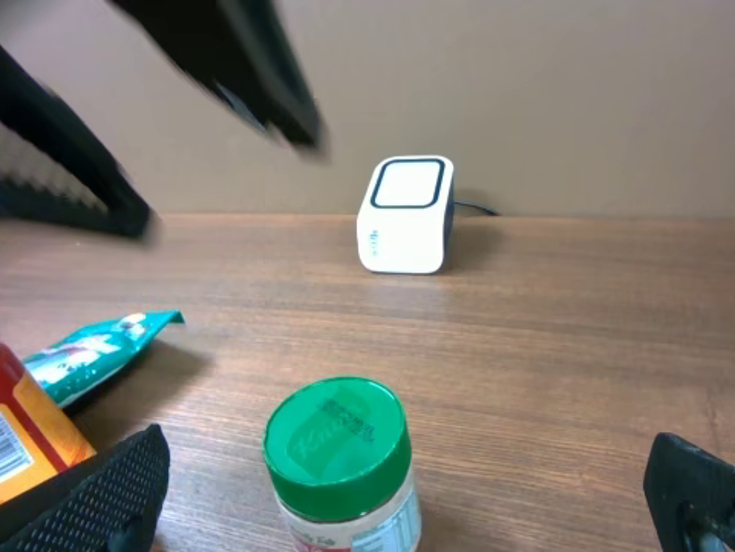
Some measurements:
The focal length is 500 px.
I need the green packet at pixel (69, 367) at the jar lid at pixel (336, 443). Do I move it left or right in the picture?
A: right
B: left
A: right
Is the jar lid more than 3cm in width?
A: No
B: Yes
B: Yes
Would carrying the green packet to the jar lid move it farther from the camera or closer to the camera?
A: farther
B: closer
B: closer
